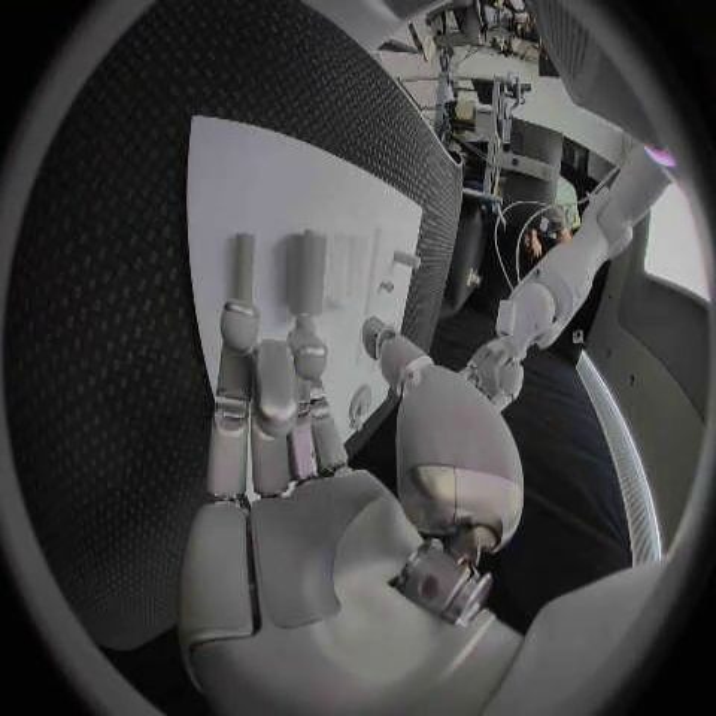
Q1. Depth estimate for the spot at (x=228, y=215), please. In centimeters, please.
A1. 11.6

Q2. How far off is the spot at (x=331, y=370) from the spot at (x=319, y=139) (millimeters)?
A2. 227

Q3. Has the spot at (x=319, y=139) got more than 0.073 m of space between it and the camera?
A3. yes

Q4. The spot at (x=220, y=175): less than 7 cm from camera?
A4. no

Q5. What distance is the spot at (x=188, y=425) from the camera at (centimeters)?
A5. 13.9

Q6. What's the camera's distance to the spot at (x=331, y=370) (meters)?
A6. 0.283

